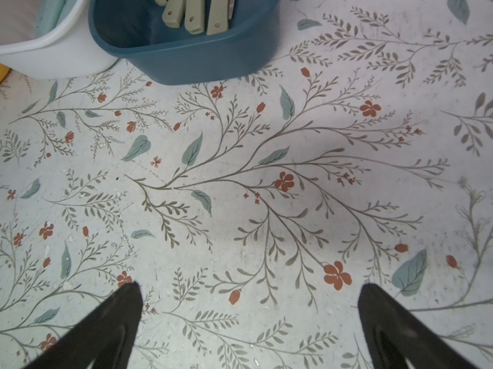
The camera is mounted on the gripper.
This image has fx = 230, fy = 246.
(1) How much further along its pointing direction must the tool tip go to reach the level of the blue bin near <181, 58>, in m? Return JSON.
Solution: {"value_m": 0.137}
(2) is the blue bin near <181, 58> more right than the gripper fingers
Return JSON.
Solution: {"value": false}
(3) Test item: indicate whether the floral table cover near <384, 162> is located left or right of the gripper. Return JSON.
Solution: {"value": "right"}
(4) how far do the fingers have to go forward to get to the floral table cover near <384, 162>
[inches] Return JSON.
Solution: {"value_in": 4.1}
